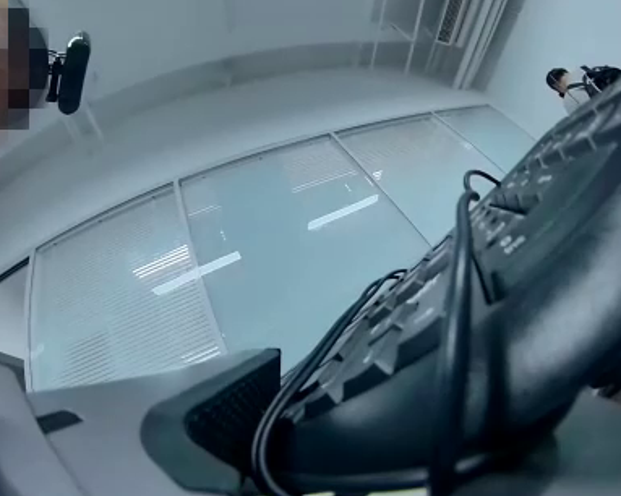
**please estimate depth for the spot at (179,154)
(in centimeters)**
77.9 cm.

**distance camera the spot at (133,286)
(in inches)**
25.5 in.

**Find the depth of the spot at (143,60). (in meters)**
0.780 m.

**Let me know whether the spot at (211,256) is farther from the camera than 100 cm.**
No.

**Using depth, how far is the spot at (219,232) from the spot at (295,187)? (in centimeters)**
28.1 cm.

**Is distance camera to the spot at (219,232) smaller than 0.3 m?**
No.

